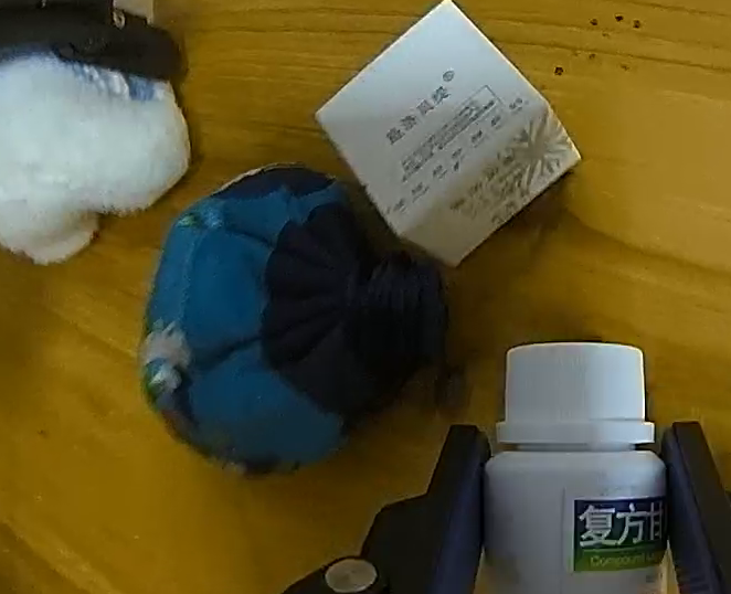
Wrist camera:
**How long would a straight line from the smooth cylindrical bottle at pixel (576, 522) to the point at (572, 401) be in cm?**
That's roughly 1.8 centimetres.

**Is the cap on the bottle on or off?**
On, the bottle is shut.

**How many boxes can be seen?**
There is one box.

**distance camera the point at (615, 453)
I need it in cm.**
Roughly 9.1 centimetres from the viewpoint.

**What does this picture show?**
A gripper holds a white bottle over a wooden surface, where a white box, a blue and black gathered fabric item and something white and fluffy are lying.

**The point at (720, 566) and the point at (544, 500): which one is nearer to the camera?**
The point at (720, 566) is closer to the camera.

